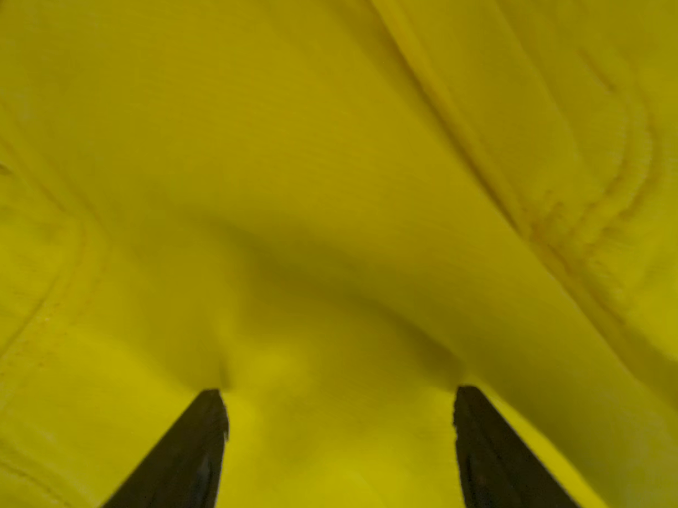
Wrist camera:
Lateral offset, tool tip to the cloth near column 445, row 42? 1.0 inches right or so.
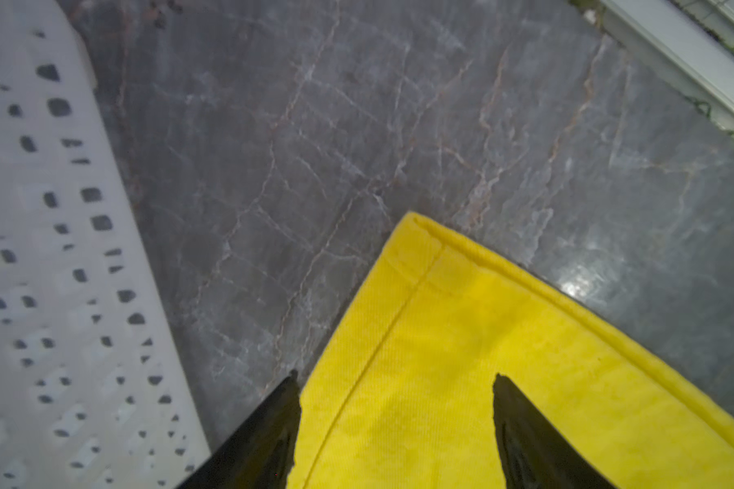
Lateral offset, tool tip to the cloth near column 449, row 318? 0.8 inches right or so.
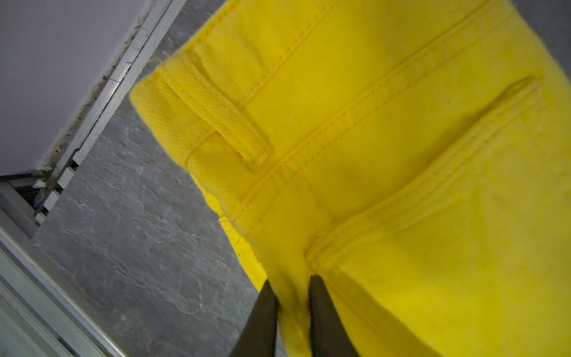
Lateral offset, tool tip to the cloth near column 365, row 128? 1.6 inches right or so.
